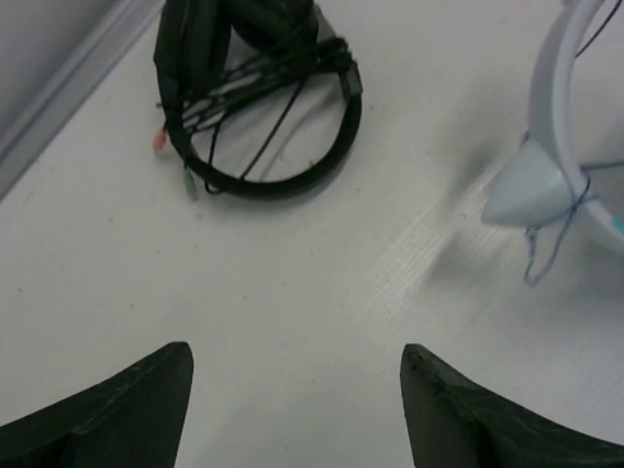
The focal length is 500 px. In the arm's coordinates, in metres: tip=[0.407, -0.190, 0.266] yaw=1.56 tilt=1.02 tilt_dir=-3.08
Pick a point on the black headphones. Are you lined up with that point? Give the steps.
Black headphones: pixel (260, 102)
Going straight down, the gripper lands at: (345, 360)
Error right in the image ≈ -0.071 m
Error up in the image ≈ 0.225 m
Image right, in the arm's axes = (cos(yaw), sin(yaw)) = (cos(1.56), sin(1.56)) = (0.011, 1.000)
Image up, in the arm's axes = (-sin(yaw), cos(yaw)) = (-1.000, 0.011)
Move = error right * image right + error up * image up = -0.071 * (0.011, 1.000) + 0.225 * (-1.000, 0.011) = (-0.226, -0.069) m
New position = tip + move = (0.407, -0.190) + (-0.226, -0.069) = (0.181, -0.259) m
Distance to move = sqrt((-0.226)^2 + (-0.069)^2) = 0.236 m
Lined up (within 0.02 m)? 0.236 >= 0.02, so no
